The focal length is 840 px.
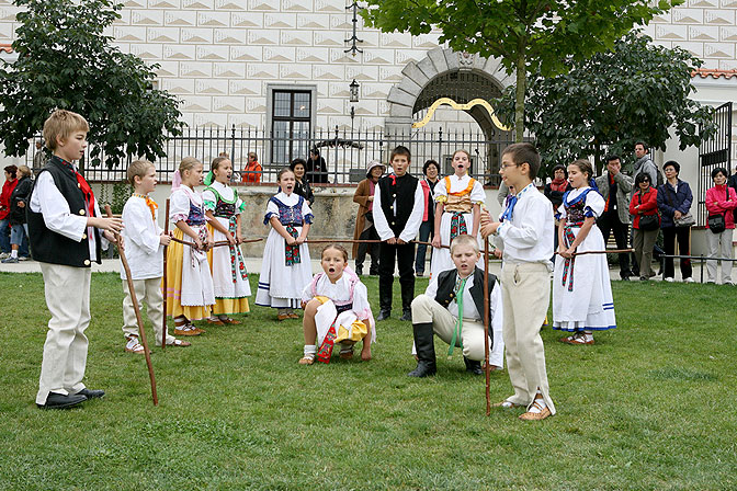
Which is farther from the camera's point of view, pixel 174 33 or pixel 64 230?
pixel 174 33

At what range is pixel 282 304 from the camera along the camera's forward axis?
9.82m

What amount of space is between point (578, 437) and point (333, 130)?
17564 mm

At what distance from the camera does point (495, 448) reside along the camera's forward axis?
4.62m

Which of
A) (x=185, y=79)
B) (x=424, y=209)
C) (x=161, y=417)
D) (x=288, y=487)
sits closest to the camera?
(x=288, y=487)

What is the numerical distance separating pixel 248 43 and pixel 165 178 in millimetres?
5264

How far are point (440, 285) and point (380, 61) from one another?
642 inches

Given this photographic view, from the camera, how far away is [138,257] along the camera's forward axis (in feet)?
25.2

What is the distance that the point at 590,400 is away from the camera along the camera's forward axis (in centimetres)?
575

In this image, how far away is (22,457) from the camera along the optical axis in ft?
14.2

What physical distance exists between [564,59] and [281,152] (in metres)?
11.5

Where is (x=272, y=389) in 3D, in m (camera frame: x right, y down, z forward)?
(-0.69, 1.04, 6.04)

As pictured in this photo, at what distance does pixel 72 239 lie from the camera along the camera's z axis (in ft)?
17.4

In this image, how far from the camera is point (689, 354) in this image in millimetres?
7649

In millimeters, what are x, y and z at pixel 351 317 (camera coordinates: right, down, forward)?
(-145, 612, 7153)

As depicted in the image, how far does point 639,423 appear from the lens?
201 inches

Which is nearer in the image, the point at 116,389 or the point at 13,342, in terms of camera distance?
the point at 116,389

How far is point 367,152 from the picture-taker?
20.8 meters

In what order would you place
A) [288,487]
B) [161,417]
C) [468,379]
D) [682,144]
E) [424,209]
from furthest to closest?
[682,144] → [424,209] → [468,379] → [161,417] → [288,487]

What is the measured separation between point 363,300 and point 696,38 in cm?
1900

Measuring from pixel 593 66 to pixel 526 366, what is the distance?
13.1 metres

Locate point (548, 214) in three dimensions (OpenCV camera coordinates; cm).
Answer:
(117, -20, 545)
